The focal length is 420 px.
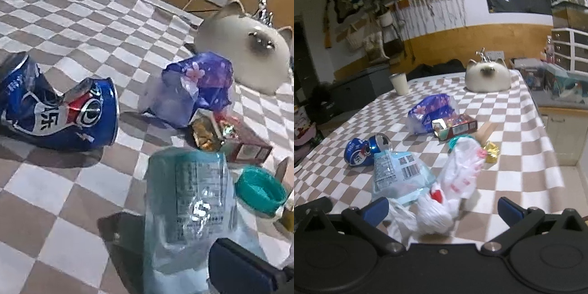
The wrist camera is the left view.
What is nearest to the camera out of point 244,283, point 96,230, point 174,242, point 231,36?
point 244,283

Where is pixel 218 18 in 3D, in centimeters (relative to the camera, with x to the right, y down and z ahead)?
(12.8, -21.6, 68.0)

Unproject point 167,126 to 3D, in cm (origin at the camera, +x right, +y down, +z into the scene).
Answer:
(2.1, -2.1, 43.0)

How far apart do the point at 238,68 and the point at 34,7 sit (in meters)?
0.340

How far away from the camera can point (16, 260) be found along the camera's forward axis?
21.2 cm

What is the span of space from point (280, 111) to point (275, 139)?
131 millimetres

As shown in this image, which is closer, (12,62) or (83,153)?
(12,62)

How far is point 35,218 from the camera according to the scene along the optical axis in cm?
24.4

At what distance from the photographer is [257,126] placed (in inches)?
21.56

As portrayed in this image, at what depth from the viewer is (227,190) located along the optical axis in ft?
0.836

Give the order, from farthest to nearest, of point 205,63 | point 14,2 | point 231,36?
point 231,36 > point 14,2 > point 205,63

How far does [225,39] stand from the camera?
66.9 centimetres

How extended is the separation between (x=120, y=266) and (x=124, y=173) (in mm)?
98

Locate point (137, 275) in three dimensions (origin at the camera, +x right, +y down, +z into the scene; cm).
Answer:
(-0.4, 7.7, 24.3)

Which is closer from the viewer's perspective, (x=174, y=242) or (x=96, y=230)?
(x=174, y=242)

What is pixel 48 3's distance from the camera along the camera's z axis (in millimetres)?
627

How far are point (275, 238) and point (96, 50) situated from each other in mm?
323

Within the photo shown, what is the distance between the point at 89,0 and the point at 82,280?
624 millimetres

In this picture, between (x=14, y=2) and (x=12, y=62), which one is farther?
(x=14, y=2)

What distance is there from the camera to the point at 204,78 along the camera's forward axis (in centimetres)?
41.5

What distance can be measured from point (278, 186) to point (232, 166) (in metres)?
0.050

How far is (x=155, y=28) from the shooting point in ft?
2.442

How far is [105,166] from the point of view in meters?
0.324
